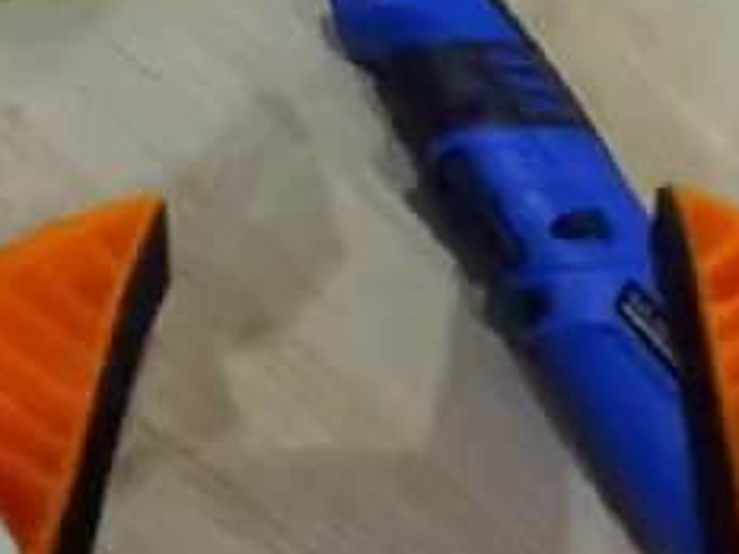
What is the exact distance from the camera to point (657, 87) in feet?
1.204

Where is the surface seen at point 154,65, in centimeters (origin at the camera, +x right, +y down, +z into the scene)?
(-5.8, -5.7, 31.1)

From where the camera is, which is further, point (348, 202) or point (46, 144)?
point (348, 202)

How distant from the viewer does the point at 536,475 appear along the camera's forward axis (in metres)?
0.335

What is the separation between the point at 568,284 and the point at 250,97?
10.0 cm

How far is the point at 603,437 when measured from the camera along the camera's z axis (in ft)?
1.016

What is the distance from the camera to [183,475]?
0.301 metres

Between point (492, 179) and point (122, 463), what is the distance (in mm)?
118

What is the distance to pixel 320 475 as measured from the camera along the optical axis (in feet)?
1.029

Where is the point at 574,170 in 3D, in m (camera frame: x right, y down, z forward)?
(0.054, -0.029, 0.307)

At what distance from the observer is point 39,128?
11.73 inches

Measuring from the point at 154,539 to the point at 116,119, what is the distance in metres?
0.107

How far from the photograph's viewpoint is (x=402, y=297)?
0.328 meters

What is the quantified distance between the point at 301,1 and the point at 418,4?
4.2cm

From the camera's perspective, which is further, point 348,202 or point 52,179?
point 348,202

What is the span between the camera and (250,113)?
318mm

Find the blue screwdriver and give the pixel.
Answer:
(523, 192)
